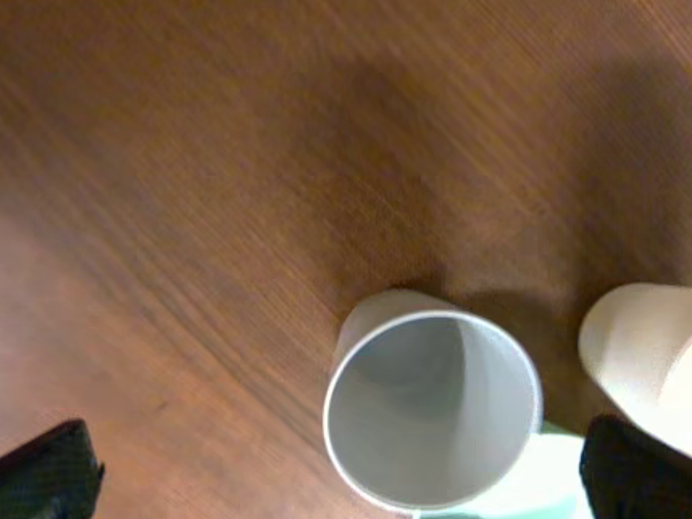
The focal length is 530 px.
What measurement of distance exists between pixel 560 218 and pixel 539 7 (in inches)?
4.07

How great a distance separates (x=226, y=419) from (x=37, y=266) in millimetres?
121

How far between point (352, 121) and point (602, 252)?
0.145 meters

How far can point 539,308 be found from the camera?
273 millimetres

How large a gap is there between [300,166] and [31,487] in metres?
0.198

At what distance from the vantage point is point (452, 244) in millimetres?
266

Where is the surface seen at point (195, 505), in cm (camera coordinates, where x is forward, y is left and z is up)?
(27.7, 8.0, -13.1)

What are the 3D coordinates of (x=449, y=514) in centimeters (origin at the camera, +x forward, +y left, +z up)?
(28.5, -5.6, -14.0)

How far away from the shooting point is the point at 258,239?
0.851ft

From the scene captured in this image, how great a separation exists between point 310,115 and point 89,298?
14.2 centimetres

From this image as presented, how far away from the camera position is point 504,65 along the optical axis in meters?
0.255

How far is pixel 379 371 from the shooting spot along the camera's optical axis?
272 mm

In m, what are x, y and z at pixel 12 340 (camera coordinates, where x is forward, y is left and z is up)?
(0.259, 0.166, -0.041)

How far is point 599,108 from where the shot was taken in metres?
0.261

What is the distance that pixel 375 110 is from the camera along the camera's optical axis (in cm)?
25.4

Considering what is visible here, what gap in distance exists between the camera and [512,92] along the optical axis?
10.11 inches

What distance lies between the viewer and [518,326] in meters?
0.274

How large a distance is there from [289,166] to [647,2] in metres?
0.193

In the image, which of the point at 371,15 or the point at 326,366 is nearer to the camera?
the point at 371,15
